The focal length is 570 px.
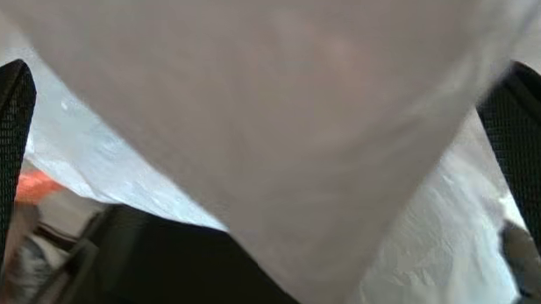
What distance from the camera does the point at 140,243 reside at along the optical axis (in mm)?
495

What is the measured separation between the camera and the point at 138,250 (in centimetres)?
48.8

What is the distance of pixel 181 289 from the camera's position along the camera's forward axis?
17.60 inches

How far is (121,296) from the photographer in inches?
17.74
